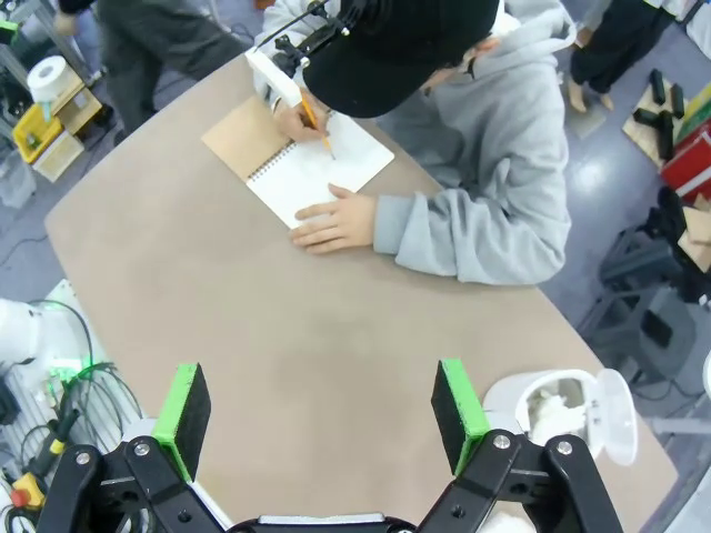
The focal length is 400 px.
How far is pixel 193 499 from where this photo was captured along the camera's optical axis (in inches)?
2.89

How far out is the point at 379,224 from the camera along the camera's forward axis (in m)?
0.568

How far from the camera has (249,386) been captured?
1.855 ft

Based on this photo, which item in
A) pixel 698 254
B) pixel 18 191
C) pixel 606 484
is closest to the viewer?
pixel 606 484

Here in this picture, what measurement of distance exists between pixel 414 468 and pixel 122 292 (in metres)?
0.540

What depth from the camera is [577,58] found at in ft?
4.980

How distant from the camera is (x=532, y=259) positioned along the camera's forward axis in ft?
1.821

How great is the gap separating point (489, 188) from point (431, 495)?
48.4cm

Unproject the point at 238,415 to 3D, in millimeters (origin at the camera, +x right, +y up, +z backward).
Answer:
(-174, -206, -555)

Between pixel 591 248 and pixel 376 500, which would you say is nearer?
pixel 376 500

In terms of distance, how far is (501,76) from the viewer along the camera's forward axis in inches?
20.43

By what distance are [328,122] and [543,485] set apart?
26.19 inches

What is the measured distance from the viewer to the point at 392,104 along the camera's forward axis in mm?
436

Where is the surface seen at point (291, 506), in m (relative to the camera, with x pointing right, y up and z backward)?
(-0.095, -0.339, -0.523)

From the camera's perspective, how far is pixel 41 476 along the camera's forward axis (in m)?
0.611

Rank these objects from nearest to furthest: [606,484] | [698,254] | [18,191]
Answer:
[606,484], [698,254], [18,191]

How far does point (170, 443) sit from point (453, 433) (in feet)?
0.262

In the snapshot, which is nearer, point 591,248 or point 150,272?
point 150,272

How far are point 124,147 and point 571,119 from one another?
1962mm

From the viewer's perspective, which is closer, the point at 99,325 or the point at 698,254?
the point at 99,325

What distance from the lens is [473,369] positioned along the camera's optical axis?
57.2cm

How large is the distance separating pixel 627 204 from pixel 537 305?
1523mm

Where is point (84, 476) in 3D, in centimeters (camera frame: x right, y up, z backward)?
(-6.4, -4.7, -7.2)
